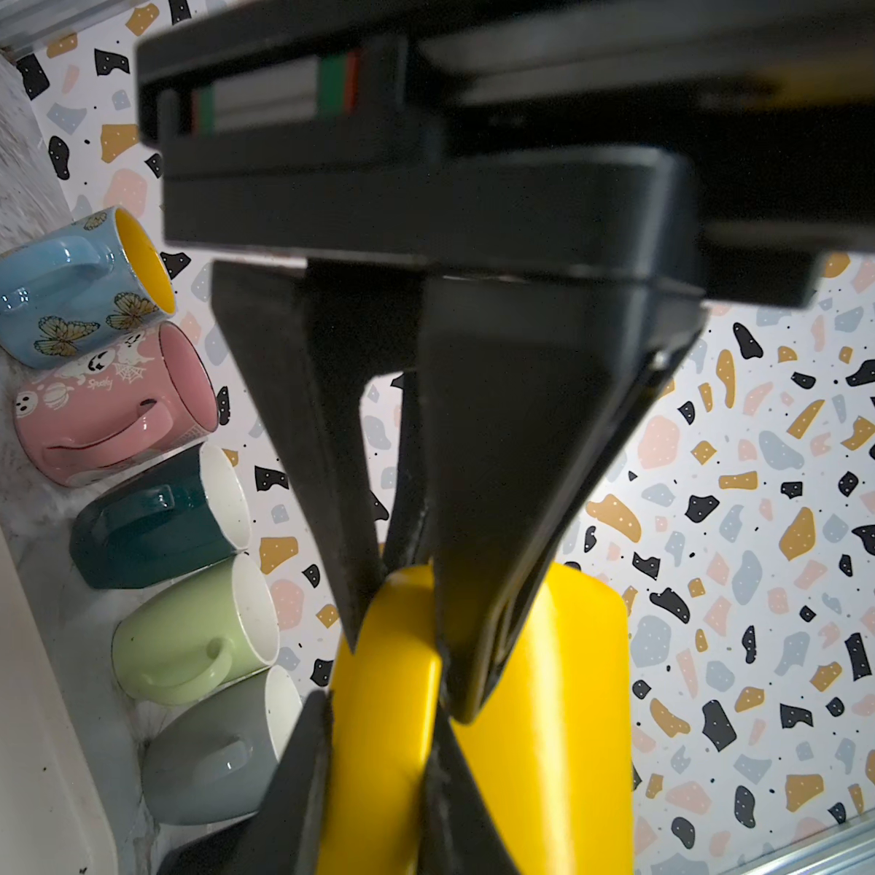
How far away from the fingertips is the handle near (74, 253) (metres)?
Approximately 0.333 m.
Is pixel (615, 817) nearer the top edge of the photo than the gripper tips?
No.
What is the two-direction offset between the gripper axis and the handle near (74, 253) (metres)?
Left: 0.188 m, up: 0.042 m.
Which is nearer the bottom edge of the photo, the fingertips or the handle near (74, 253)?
The fingertips.
